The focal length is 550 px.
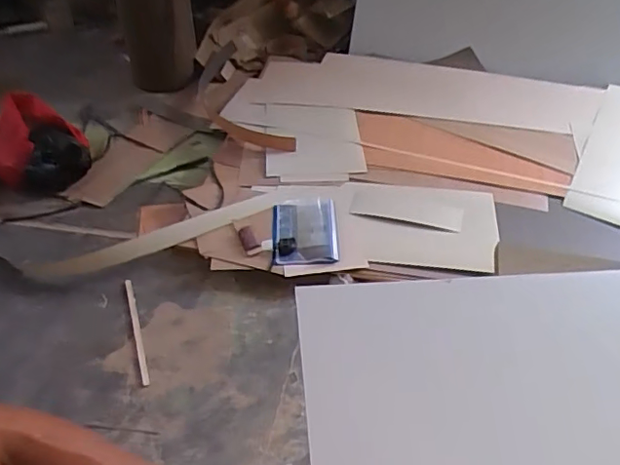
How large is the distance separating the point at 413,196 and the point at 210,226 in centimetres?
76.3

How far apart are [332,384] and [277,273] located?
1.025 metres

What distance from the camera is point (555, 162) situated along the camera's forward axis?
2133 mm

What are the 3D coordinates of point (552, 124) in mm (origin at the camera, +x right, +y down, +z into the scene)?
(1022, -457, 2344)

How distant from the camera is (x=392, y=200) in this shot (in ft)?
6.759

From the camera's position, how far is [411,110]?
2.457 m

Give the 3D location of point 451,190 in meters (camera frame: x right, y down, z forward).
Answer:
(0.539, -0.159, 2.105)

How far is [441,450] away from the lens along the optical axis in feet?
2.670

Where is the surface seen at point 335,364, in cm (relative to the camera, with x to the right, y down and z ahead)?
(3.8, 19.7, 82.5)

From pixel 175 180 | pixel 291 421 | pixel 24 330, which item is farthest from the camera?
pixel 175 180

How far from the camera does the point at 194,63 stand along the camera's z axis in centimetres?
269.5

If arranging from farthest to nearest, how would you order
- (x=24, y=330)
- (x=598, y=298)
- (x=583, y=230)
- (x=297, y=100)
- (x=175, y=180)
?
1. (x=297, y=100)
2. (x=175, y=180)
3. (x=583, y=230)
4. (x=24, y=330)
5. (x=598, y=298)

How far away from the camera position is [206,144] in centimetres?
230.8

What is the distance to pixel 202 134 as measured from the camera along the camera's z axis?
2.364 metres

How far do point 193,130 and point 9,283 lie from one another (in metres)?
0.974

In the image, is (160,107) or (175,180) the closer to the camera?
(175,180)

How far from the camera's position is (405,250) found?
6.252 feet

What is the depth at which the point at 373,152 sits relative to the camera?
7.311 ft

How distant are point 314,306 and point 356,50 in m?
2.252

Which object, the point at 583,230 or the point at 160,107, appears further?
the point at 160,107

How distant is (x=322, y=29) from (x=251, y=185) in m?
1.101

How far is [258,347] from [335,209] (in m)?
0.596

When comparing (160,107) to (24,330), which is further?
(160,107)
